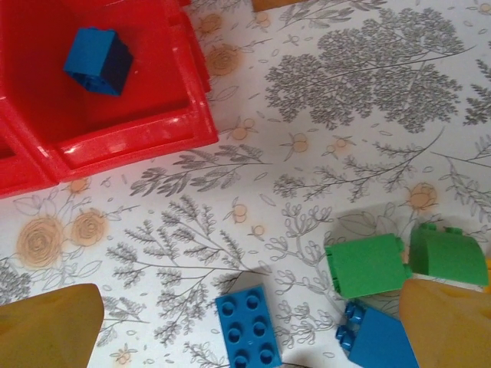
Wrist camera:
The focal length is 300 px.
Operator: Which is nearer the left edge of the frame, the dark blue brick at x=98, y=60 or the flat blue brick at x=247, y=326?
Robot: the dark blue brick
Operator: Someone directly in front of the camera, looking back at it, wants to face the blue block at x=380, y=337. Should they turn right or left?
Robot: left
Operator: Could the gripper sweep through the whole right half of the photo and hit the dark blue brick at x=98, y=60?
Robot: no
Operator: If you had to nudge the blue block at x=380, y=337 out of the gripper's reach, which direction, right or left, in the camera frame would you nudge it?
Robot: right
